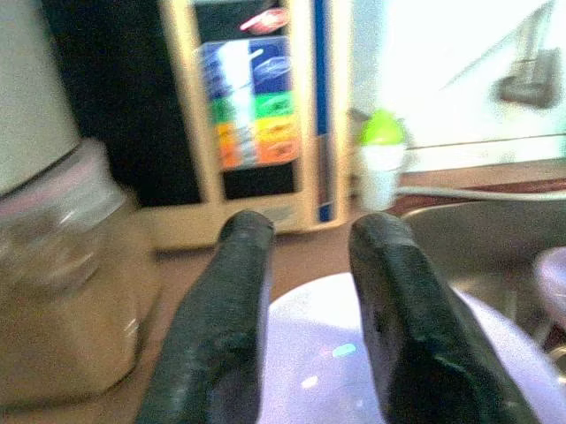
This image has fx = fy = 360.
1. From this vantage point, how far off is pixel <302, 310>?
8.6 inches
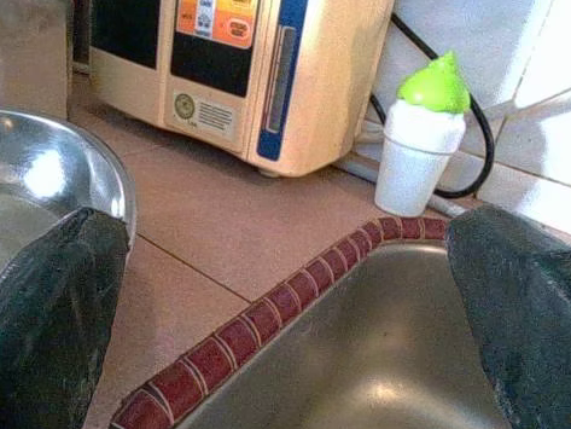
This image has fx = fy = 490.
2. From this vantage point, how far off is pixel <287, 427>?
12.0 inches
